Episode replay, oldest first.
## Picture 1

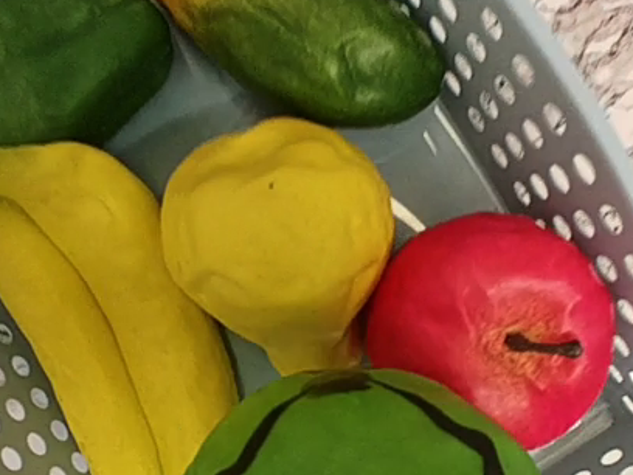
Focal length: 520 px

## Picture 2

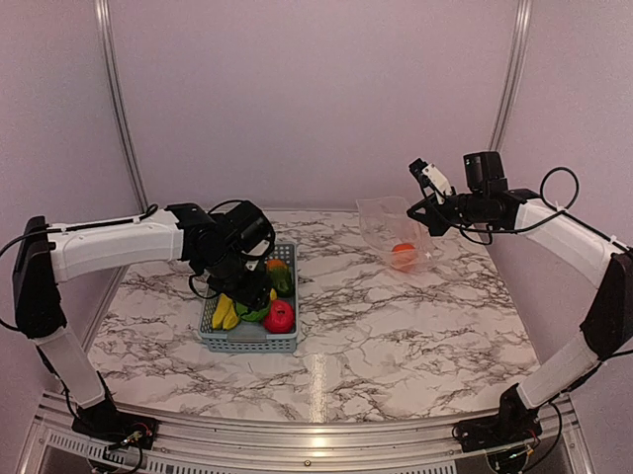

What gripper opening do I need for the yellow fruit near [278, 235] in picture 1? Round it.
0.06 m

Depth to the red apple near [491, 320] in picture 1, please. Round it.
0.13 m

